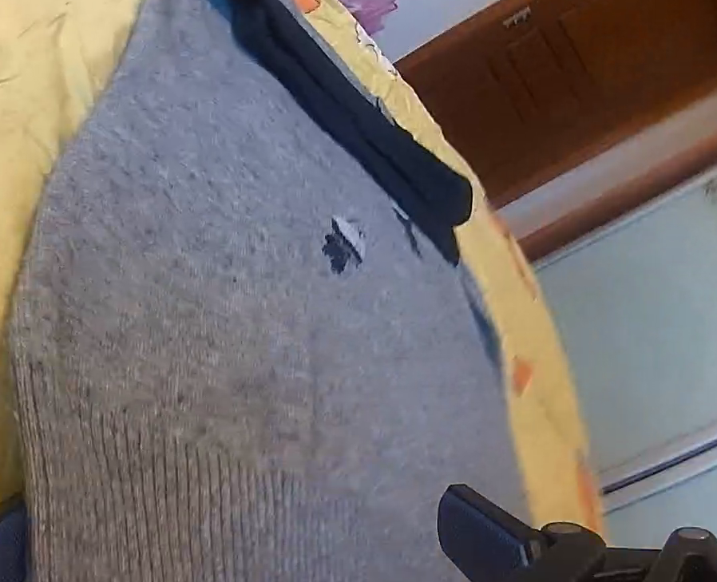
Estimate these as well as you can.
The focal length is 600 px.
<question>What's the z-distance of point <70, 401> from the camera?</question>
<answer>roughly 140 mm</answer>
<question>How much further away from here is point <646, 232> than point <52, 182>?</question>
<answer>roughly 1406 mm</answer>
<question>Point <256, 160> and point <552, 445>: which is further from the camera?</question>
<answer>point <552, 445></answer>
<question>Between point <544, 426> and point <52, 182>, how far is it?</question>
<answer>roughly 618 mm</answer>
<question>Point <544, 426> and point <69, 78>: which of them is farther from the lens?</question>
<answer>point <544, 426></answer>
